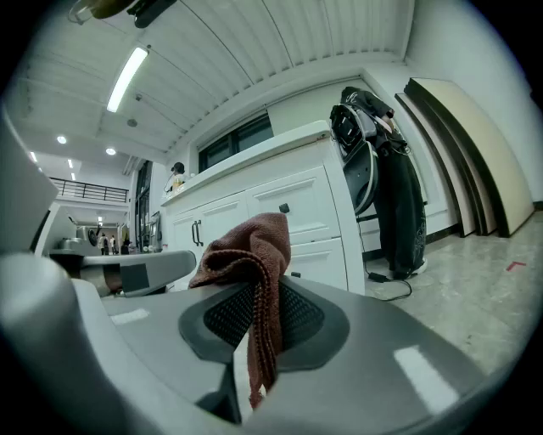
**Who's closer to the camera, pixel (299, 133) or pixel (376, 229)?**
pixel (299, 133)

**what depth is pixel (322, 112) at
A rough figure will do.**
5 ft

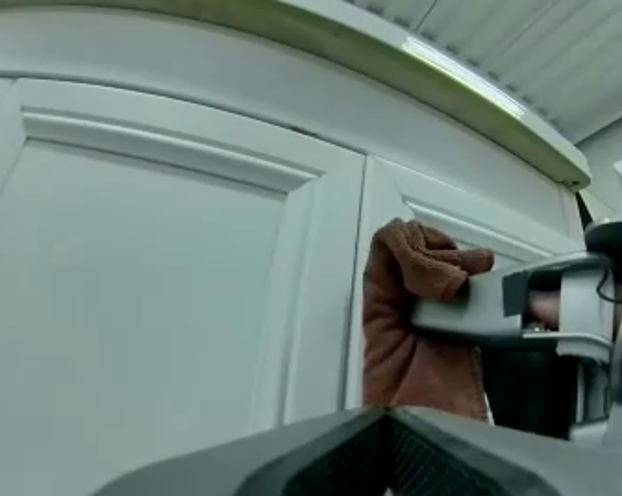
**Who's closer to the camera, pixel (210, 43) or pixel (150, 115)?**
pixel (150, 115)

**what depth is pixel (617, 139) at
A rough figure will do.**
5 ft

